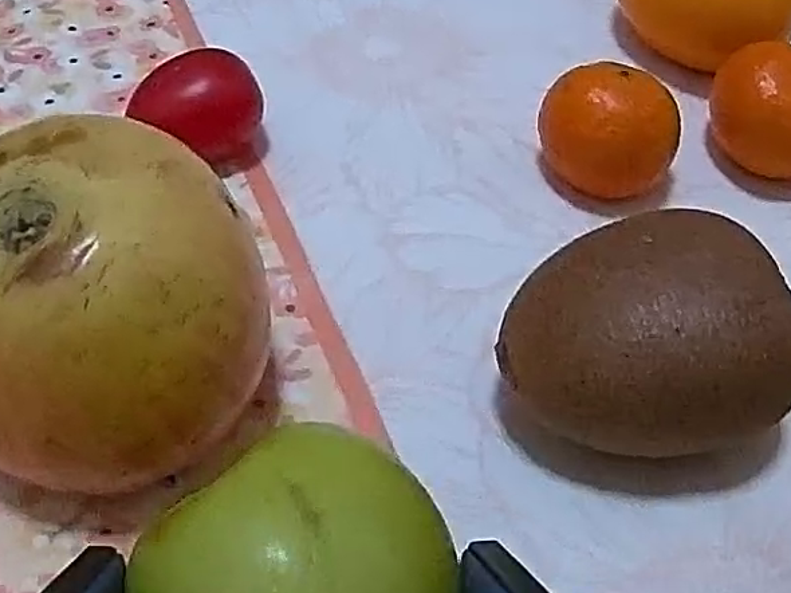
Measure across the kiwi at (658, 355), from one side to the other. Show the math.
Physical size ≈ 4.8 cm
Edges: (607, 226), (696, 452)
Size in the image = √((696 − 607)² + (452 − 226)²) = 243 px
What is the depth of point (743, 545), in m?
0.186
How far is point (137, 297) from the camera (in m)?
0.163
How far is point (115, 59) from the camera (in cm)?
28.8
